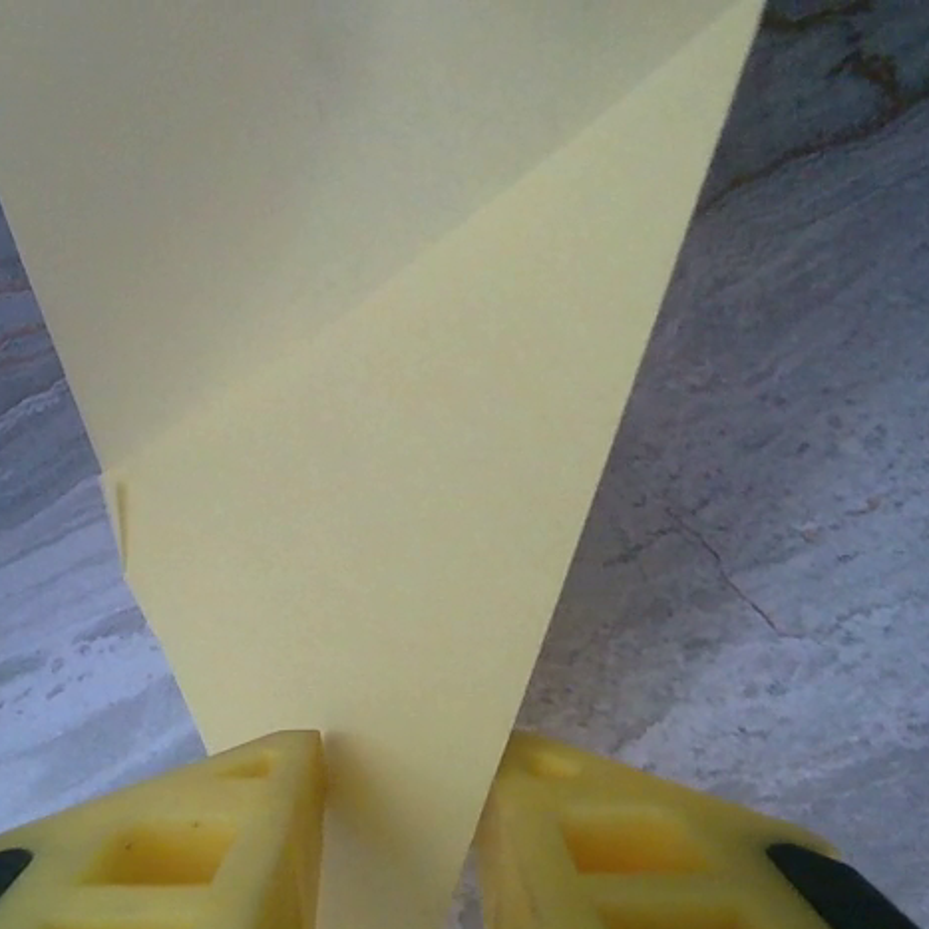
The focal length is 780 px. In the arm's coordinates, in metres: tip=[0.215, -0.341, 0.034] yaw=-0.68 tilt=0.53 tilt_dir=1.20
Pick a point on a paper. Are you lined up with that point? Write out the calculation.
Paper: pixel (347, 247)
Going straight down, the gripper lands at: (392, 772)
Gap right in the image ~ -0.007 m
Gap up in the image ~ 0.066 m
Image right, in the arm's axes = (cos(yaw), sin(yaw)) = (cos(-0.68), sin(-0.68)) = (0.778, -0.629)
Image up, in the arm's axes = (-sin(yaw), cos(yaw)) = (0.629, 0.778)
Move = gap right * image right + gap up * image up = -0.007 * (0.778, -0.629) + 0.066 * (0.629, 0.778) = (0.036, 0.056) m
Goal = tip + move = (0.215, -0.341) + (0.036, 0.056) = (0.251, -0.285) m
Distance to move = sqrt(0.036**2 + 0.056**2) = 0.067 m
Lined up (within 0.02 m)? 0.067 >= 0.02, so no
